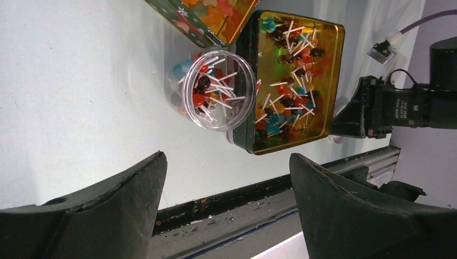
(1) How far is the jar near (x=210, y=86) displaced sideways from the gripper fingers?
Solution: left: 0.019 m
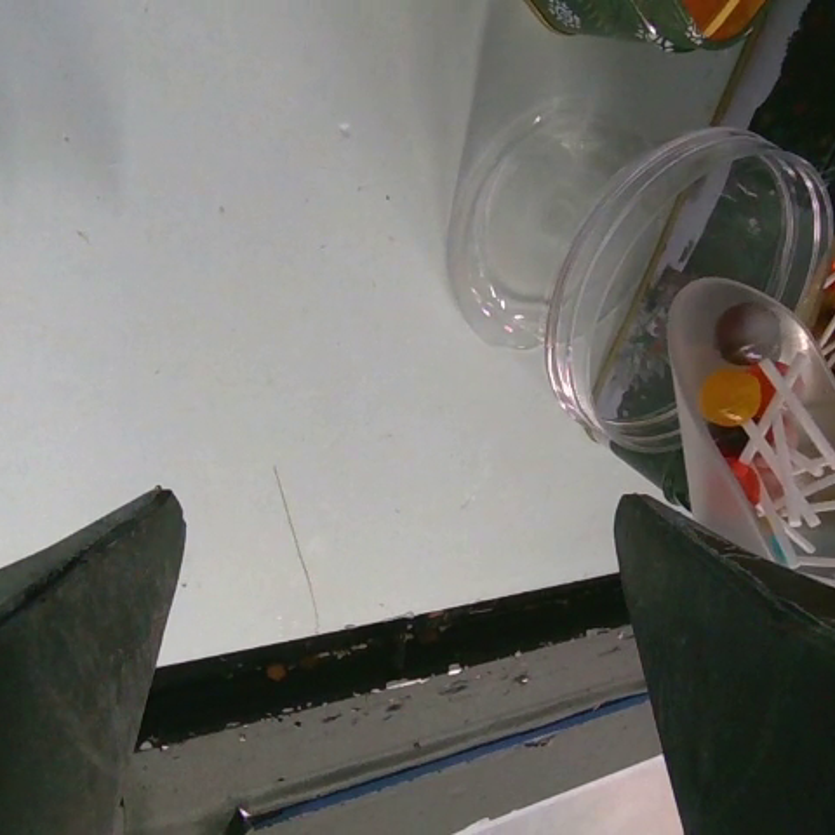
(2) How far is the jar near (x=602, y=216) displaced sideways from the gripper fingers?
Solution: right: 0.047 m
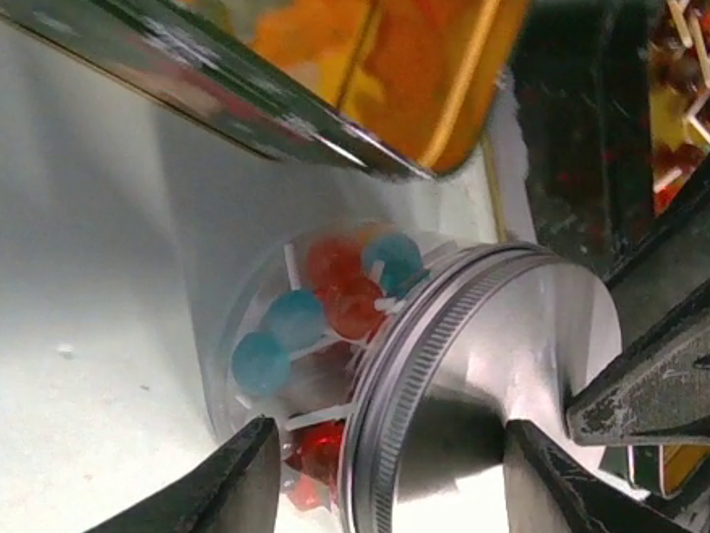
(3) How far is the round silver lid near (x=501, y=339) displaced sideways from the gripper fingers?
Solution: right: 0.022 m
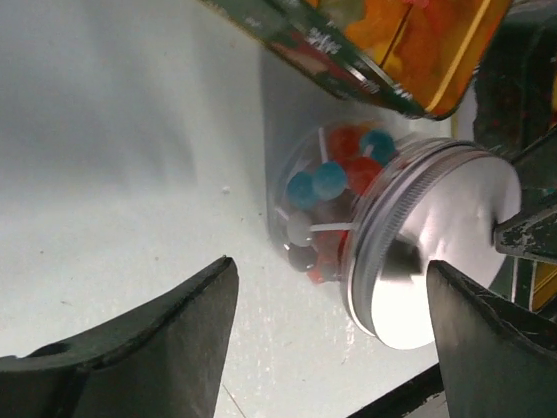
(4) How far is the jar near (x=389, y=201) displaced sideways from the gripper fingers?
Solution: right: 0.020 m
